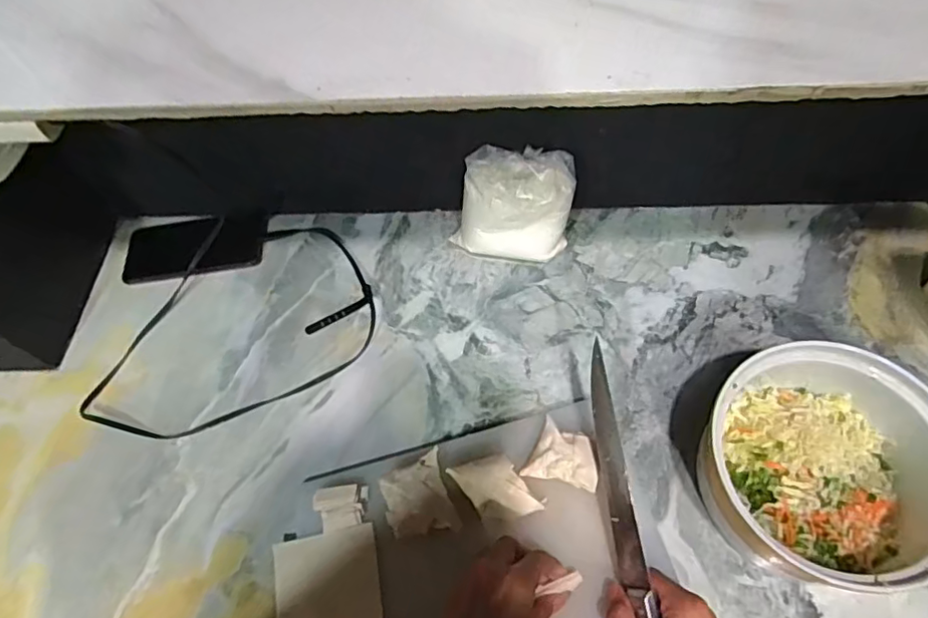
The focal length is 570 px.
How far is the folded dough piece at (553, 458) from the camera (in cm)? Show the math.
Opposite edges: (519, 470), (596, 488)
Real size ≈ 6.9 cm
Apparent size = √((596 - 519)² + (488 - 470)²) = 79 px
Distance = focal length · real size / apparent size = 570 · 6.9 / 79 = 49.8 cm
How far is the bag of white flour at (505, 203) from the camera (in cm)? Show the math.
Opposite edges: (462, 203), (572, 203)
Real size ≈ 11.3 cm
Apparent size = 572 - 462 = 110 px
Distance = focal length · real size / apparent size = 570 · 11.3 / 110 = 58.6 cm
